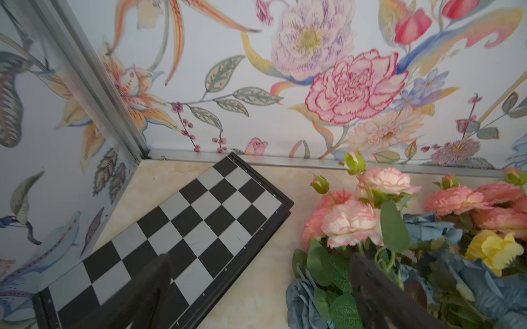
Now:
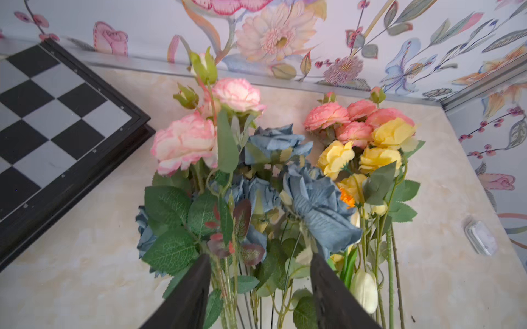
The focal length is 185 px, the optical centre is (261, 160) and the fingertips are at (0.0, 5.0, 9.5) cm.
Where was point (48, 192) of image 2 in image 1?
[237, 259]
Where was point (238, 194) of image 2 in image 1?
[406, 278]
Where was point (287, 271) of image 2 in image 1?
out of view
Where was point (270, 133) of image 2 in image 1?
[415, 220]
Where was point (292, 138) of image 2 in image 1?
[440, 226]
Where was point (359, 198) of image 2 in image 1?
out of view
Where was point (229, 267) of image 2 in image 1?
out of view
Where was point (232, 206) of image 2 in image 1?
[402, 287]
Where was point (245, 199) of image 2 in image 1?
[412, 283]
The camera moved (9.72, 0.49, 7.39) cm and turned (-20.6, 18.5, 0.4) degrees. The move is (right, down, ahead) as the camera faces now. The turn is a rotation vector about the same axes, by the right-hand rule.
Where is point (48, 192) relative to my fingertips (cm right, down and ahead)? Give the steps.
Match in image 1: (237, 259)
Lens distortion: small
Without the rotation = (237, 259) rotated by (20.6, -18.5, -0.4) degrees = (178, 190)
Parallax in x = 178 - 48 = 130 px
Pixels from centre = 178 - 261 = -83 px
Depth = (focal length · move right - pixels from centre · move ahead) / parallax = (185 · 9.72 - (-83) · 7.39) / 130 = (1798.2 - (-613.37)) / 130 = 2411.57 / 130 = 18.6 cm
Right of the camera ≈ -21.5 cm
Down from the camera ≈ 3.0 cm
From the fingertips = (right, down, depth) - fingertips = (-21.5, 3.0, 18.6) - (0.0, 5.0, 9.5) = (-21.5, -2.0, 9.1) cm
Between the fingers? no
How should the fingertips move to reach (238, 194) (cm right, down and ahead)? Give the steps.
Match in image 1: (406, 278)
Lens distortion: small
Without the rotation = (406, 278) rotated by (20.6, -18.5, -0.4) degrees = (316, 188)
Parallax in x = 316 - 238 = 78 px
Pixels from centre = 316 - 261 = 55 px
Depth = (focal length · move right - pixels from centre · move ahead) / parallax = (185 · 9.72 - 55 · 7.39) / 78 = (1798.2 - 406.45) / 78 = 1391.75 / 78 = 17.8 cm
Right of the camera ≈ -2.2 cm
Down from the camera ≈ 3.1 cm
From the fingertips = (right, down, depth) - fingertips = (-2.2, 3.1, 17.8) - (0.0, 5.0, 9.5) = (-2.2, -1.9, 8.3) cm
Between the fingers? no
